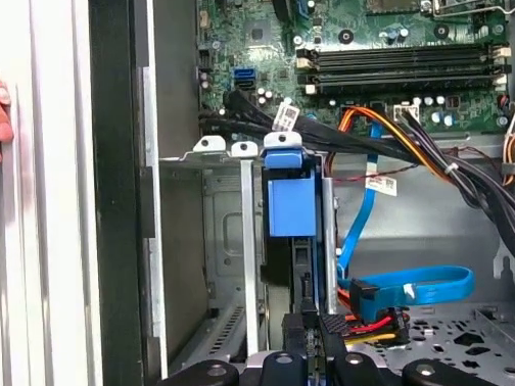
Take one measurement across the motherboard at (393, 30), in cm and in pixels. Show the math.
Real size ≈ 24.4 cm
Edges: (199, 30), (507, 30)
Size in pixels = 507 − 199 = 308 px
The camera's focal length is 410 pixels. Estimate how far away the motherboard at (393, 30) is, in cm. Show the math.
Distance = focal length × real size ÷ size in pixels = 410 × 24.4 ÷ 308 = 32.5 cm
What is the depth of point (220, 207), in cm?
34.5
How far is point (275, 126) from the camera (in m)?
0.263
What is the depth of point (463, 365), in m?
0.249
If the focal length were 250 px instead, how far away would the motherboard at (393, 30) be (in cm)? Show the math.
Distance = focal length × real size ÷ size in pixels = 250 × 24.4 ÷ 308 = 19.8 cm
